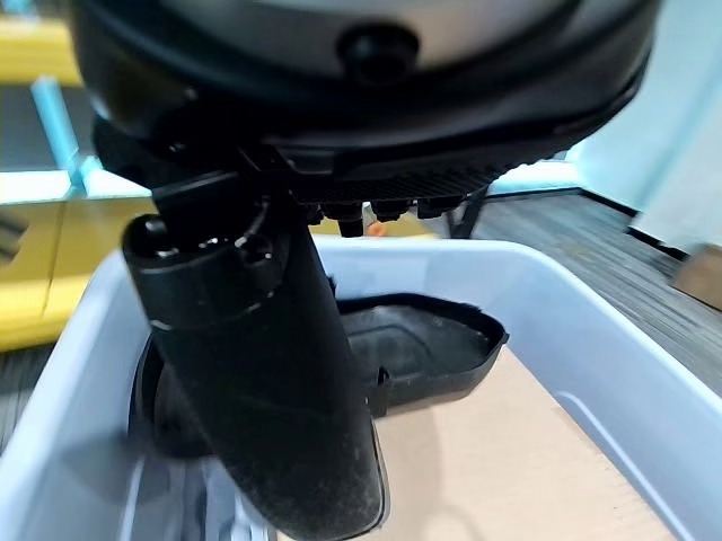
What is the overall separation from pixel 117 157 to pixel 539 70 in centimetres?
6.9

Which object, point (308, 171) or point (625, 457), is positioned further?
point (625, 457)

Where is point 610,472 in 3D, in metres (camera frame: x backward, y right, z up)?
(-0.242, 0.179, -0.138)

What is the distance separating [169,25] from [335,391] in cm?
7.1

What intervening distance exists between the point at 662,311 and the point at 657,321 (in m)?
0.069

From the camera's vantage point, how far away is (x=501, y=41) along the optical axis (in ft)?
0.142

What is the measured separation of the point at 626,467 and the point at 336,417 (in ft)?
0.978

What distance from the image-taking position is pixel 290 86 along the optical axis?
4.7cm

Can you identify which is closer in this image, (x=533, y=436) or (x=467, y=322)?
(x=533, y=436)

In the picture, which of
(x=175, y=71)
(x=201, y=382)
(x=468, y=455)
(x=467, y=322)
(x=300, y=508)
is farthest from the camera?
(x=467, y=322)

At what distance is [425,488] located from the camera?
0.724 feet

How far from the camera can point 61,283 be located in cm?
59.0

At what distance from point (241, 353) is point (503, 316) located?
0.358 m

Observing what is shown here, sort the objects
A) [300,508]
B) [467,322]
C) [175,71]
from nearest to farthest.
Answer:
[175,71]
[300,508]
[467,322]

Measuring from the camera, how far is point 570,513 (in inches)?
8.61

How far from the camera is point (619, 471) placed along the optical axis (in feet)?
0.829

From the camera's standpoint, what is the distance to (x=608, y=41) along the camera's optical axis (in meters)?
0.044

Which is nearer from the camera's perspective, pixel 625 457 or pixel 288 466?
pixel 288 466

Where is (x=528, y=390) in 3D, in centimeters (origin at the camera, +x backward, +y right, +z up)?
(-29.3, 14.3, -9.5)

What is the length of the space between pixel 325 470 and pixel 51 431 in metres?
0.153

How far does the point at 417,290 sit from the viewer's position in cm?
38.7

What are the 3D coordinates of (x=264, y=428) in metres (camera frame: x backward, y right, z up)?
(-0.076, -0.023, -0.033)

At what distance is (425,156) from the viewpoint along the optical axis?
0.184ft
